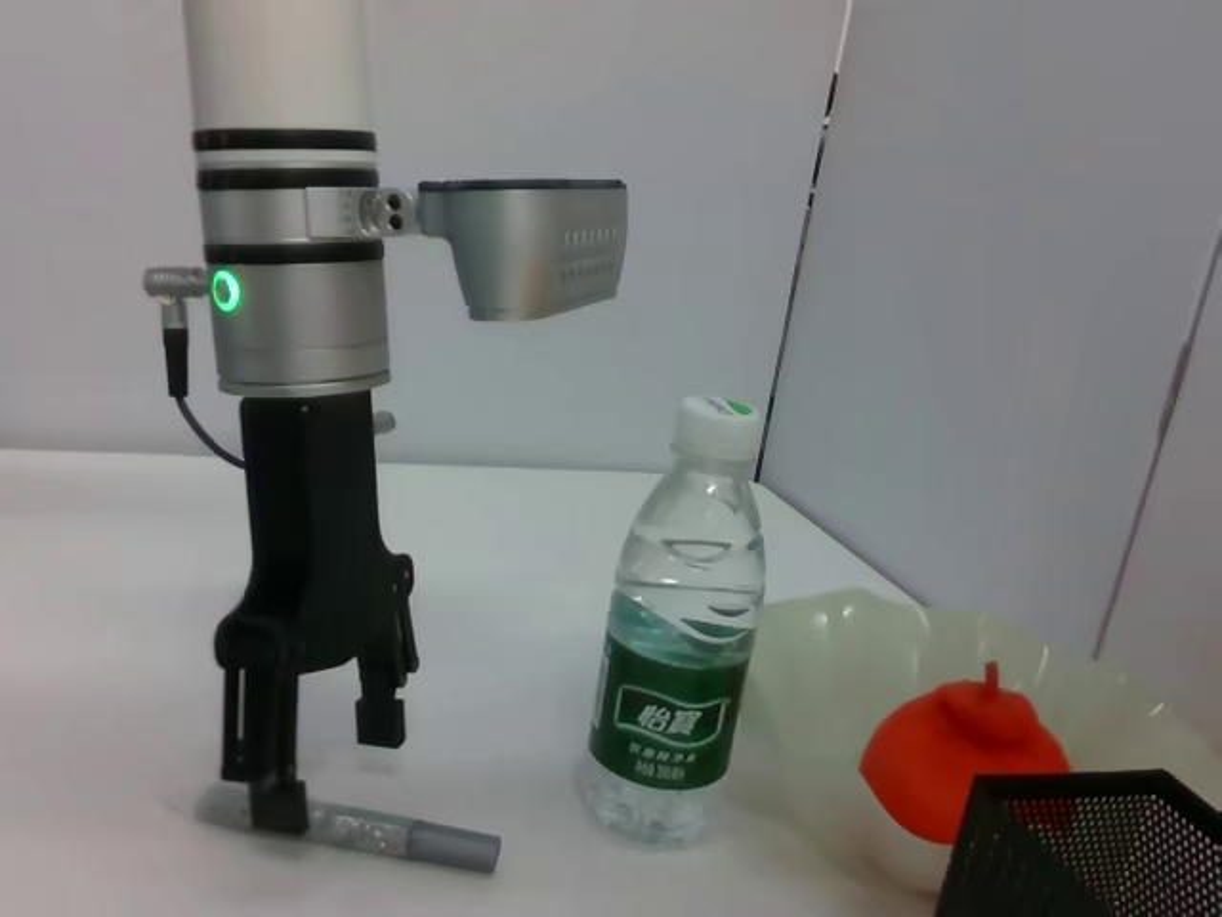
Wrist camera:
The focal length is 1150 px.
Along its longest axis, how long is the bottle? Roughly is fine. Roughly 18 centimetres at its longest.
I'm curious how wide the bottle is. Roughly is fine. 6 centimetres
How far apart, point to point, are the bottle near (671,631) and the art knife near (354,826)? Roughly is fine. 14 centimetres or so.
